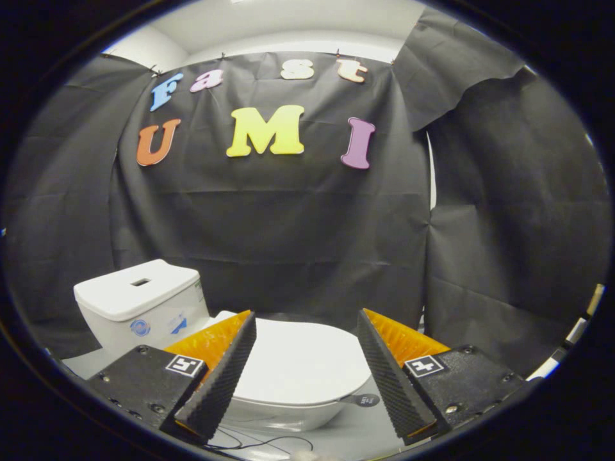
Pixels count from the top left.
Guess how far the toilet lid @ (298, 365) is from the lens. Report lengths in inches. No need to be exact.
15

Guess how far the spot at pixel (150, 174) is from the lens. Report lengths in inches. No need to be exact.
36

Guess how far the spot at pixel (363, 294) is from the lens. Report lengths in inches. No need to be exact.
40

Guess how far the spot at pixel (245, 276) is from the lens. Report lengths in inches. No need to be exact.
41

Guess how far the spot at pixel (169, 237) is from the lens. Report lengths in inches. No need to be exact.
39

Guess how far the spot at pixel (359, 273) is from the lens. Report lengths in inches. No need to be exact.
40

